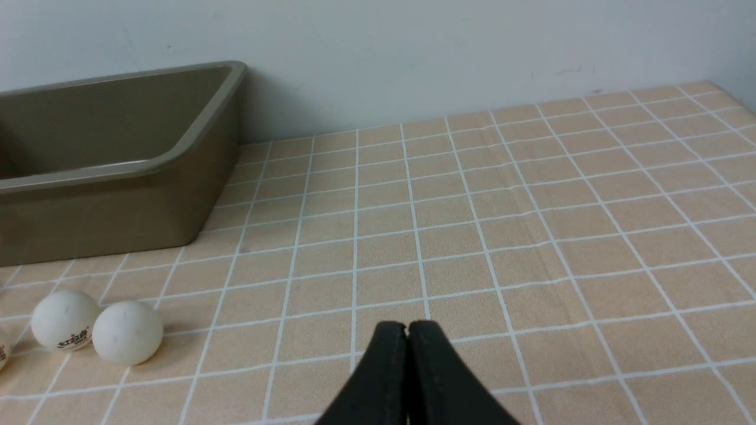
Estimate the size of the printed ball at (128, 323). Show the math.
Actual size ≈ 3.9 cm
Endpoints: (128, 301), (128, 365)
Size in the image = 365 - 301 = 64 px
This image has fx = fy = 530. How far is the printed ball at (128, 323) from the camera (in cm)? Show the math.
Distance from the camera = focal length * actual size / size in the image = 530 * 3.9 / 64 = 32.3 cm
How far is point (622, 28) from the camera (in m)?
0.529
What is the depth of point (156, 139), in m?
0.576
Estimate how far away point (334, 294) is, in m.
0.368
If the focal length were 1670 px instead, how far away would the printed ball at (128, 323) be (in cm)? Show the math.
Distance from the camera = focal length * actual size / size in the image = 1670 * 3.9 / 64 = 101.8 cm
